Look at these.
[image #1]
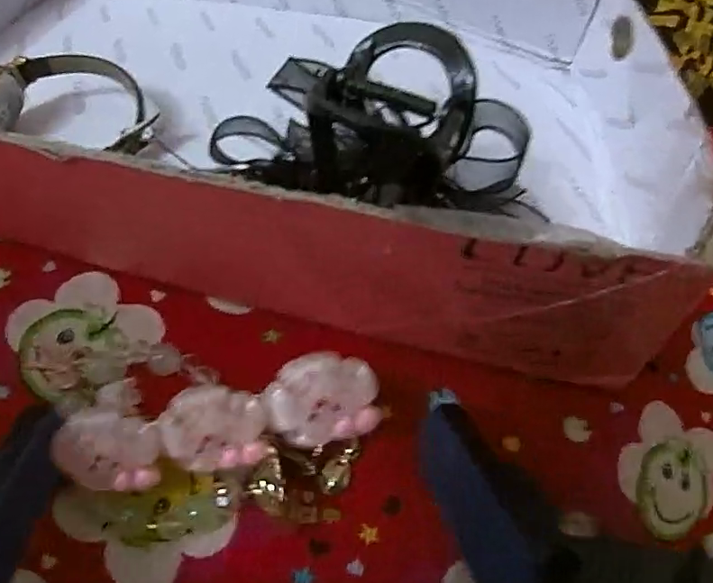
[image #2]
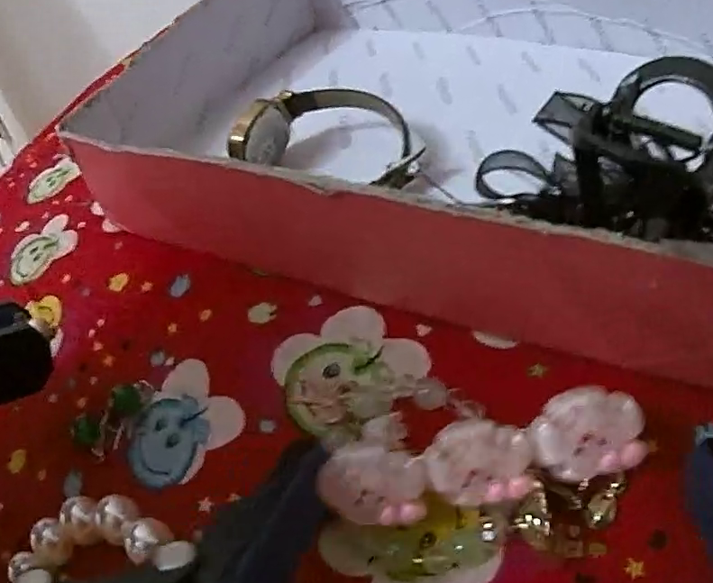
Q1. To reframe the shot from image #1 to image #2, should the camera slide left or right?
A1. left

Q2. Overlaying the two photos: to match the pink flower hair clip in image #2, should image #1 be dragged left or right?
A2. right

